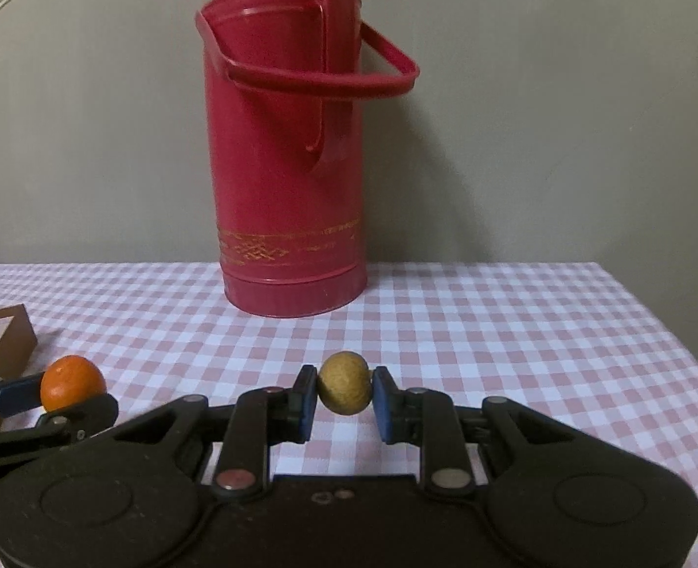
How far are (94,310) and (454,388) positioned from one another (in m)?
0.37

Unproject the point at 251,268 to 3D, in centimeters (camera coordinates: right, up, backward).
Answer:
(-8.6, 1.3, -31.4)

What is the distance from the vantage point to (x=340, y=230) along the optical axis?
12.47 inches

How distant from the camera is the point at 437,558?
0.127ft

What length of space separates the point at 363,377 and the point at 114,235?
51.3 cm

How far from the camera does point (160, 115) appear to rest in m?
0.40

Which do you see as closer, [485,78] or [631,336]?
[631,336]

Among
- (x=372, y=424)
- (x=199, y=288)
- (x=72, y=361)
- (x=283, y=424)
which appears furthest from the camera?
(x=199, y=288)

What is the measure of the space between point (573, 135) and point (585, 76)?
0.08m

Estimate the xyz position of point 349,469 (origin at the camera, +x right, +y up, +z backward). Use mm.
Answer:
(0, -103, -186)

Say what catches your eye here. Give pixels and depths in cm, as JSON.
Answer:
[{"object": "pink checked tablecloth", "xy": [526, 328], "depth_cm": 30.1}, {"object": "tangerine", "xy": [73, 382], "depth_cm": 14.1}, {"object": "small yellow-brown round fruit", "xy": [344, 383], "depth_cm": 13.0}]

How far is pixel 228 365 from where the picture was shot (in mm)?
267

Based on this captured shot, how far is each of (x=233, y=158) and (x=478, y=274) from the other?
0.29 metres

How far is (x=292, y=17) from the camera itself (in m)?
0.22

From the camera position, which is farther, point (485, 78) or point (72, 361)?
point (485, 78)

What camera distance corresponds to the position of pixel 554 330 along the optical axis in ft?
0.97

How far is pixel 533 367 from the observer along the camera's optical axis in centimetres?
25.5

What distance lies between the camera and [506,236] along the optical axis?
1.427 feet
